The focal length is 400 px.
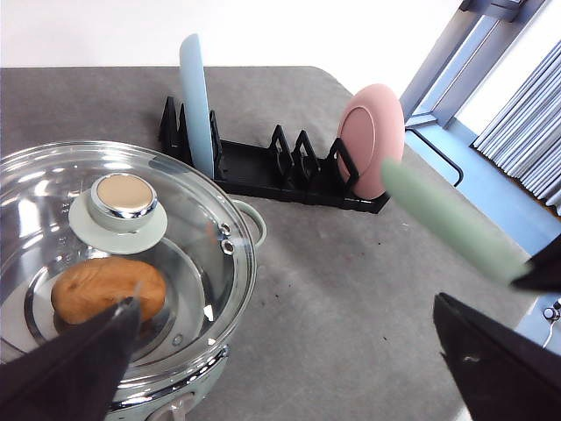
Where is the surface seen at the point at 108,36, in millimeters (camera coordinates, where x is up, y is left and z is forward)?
(305, 323, 704)

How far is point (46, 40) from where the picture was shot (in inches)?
25.25

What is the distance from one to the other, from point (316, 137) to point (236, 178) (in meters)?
0.280

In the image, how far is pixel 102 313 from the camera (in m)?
0.093

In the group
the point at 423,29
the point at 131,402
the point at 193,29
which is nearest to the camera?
the point at 131,402

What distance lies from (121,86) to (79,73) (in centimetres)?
6.9

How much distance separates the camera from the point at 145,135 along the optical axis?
2.132ft

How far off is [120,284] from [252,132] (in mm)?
499

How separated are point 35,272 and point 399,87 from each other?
1.555 metres

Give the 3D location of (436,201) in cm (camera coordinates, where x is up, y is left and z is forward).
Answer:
(0.9, -14.6, 40.3)

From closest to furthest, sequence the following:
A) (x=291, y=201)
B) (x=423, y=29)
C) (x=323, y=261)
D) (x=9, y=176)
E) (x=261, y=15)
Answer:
(x=9, y=176) < (x=323, y=261) < (x=291, y=201) < (x=261, y=15) < (x=423, y=29)

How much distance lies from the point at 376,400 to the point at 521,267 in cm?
25.5

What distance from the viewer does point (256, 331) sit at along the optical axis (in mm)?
485

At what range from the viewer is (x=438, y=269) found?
0.722 metres

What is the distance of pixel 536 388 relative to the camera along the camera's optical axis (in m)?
0.074

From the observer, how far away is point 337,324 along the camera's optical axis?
542 mm

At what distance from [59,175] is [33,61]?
40.5 centimetres

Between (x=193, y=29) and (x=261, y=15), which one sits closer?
(x=193, y=29)

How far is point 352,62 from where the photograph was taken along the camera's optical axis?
1287mm

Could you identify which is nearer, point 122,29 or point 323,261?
point 323,261

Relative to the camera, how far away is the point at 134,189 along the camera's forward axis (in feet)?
1.005

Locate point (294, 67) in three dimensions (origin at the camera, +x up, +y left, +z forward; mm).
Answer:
(390, -9, 1095)
